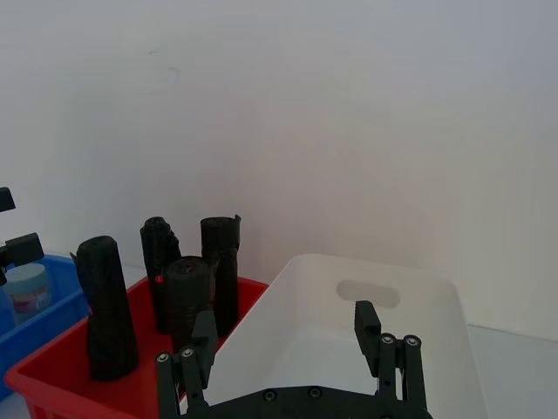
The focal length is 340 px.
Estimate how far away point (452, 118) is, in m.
0.418
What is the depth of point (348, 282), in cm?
44.6
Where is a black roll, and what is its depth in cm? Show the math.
Pixel: (111, 338)
Opposite edges: (96, 238), (115, 378)
Size in the image = sqrt((115 - 96)^2 + (378 - 238)^2) = 141 px
Physical size: about 16.0 cm
Distance = focal length * physical size / size in the image = 340 * 16.0 / 141 = 38.6 cm
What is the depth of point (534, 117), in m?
0.392
